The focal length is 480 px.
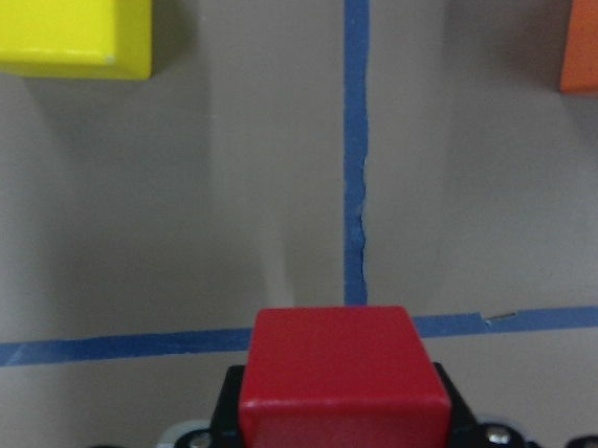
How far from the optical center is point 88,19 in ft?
0.42

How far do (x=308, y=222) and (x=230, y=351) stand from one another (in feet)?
0.20

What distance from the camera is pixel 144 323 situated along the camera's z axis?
0.19 m

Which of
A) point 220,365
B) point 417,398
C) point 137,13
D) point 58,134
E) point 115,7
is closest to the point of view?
point 417,398

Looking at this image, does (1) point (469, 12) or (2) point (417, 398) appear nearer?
(2) point (417, 398)

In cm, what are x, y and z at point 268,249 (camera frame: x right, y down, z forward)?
(-1.2, 1.0, 19.1)

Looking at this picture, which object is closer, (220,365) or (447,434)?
(447,434)

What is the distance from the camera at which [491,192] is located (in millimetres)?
192

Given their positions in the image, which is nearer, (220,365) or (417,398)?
(417,398)

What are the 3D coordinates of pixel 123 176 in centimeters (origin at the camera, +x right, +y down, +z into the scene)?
(-6.6, -1.8, 18.1)

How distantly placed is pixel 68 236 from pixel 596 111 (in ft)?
0.69

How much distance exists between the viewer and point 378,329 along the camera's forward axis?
0.439ft

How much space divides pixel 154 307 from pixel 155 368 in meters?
0.03

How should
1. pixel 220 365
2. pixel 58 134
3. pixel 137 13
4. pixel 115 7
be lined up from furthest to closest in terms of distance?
pixel 220 365
pixel 58 134
pixel 137 13
pixel 115 7

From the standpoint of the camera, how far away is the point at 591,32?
169 mm

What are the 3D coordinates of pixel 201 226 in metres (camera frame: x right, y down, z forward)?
(-0.038, 0.001, 0.187)

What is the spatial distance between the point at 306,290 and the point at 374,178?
0.05m

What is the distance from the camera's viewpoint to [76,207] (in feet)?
0.60

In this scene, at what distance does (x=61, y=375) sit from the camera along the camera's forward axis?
0.20 m

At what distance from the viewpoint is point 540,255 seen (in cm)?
19.9

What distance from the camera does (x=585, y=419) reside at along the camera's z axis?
21.6 cm

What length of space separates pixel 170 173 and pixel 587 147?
6.43 inches

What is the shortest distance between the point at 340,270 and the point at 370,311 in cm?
5.2
